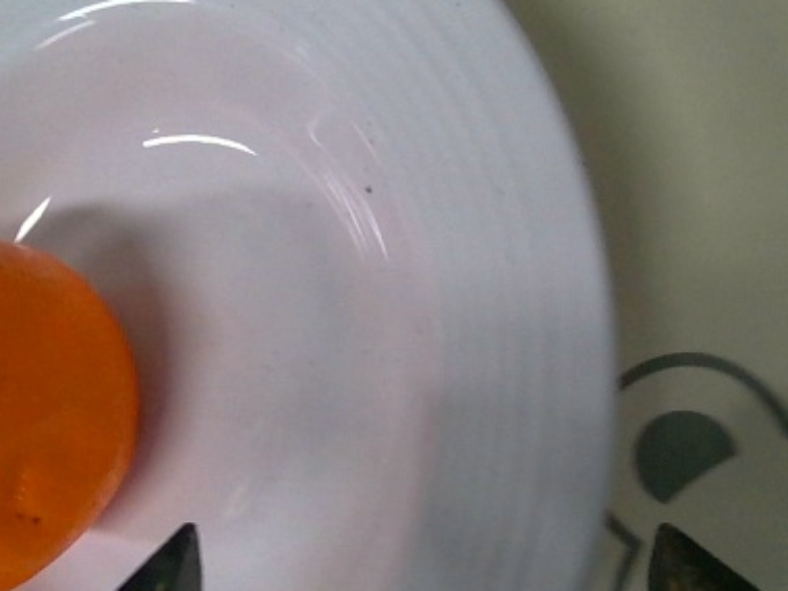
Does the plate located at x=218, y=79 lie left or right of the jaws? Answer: Should be left.
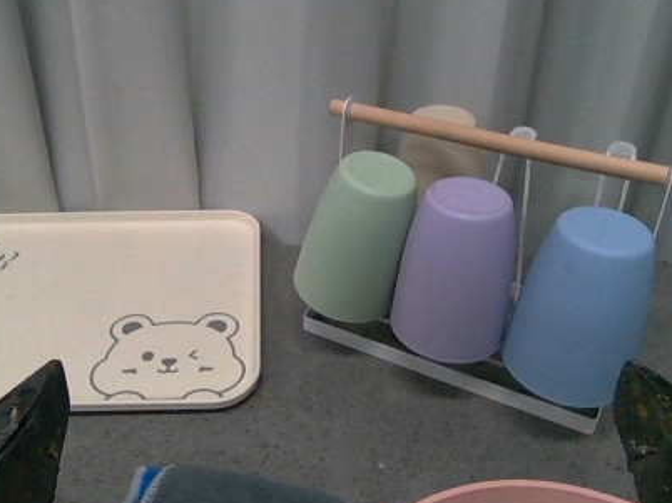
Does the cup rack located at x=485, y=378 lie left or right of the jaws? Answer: Should be right.
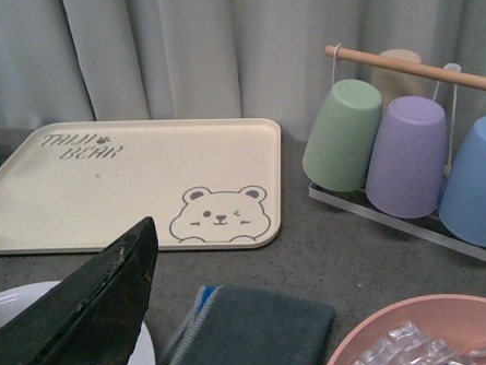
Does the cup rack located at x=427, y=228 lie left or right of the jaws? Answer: Should be right.
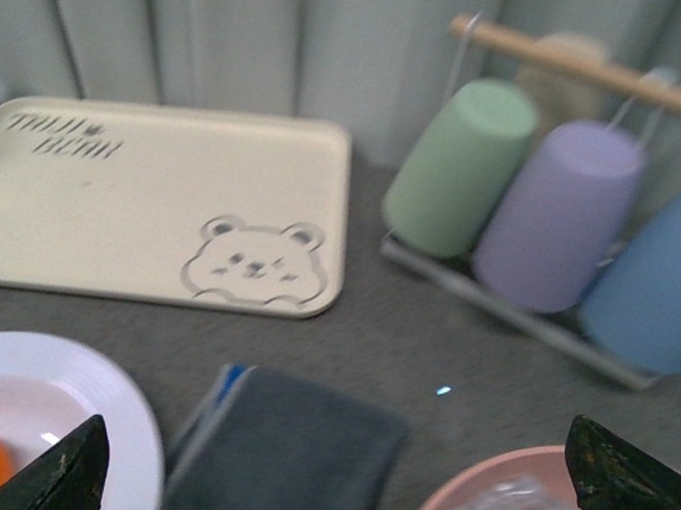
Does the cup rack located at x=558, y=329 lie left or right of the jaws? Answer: Should be right.
